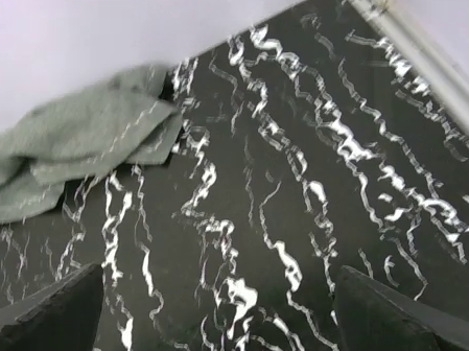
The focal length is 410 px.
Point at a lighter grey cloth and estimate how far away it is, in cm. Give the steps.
Position in the image: (113, 123)
Edge pixels: (13, 126), (47, 209)
Apparent size = sqrt((47 - 13)^2 + (209 - 126)^2) = 90 px
Physical size: about 11.1 cm
Distance = focal length * physical size / apparent size = 410 * 11.1 / 90 = 50.6 cm
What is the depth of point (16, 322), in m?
0.092
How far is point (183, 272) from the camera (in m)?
0.426
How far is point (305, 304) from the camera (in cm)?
36.9
